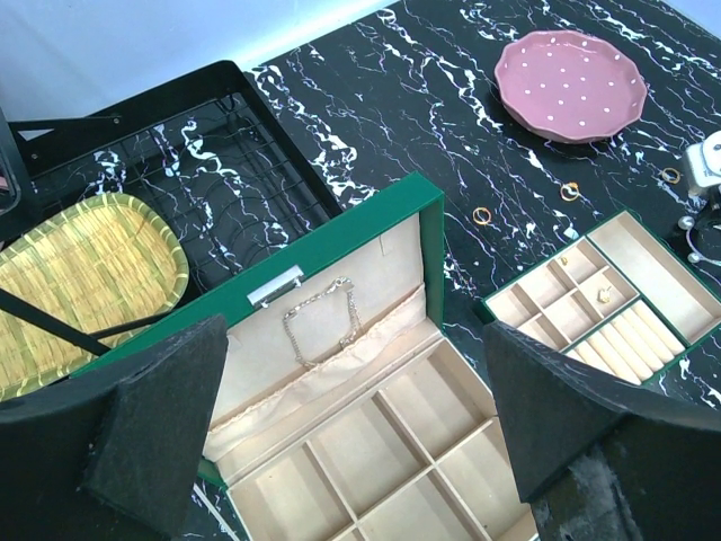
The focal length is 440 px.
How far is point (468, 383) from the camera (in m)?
0.41
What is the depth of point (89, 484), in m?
0.07
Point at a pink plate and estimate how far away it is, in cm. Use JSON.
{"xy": [569, 87], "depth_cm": 59.1}
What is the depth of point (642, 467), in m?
0.07
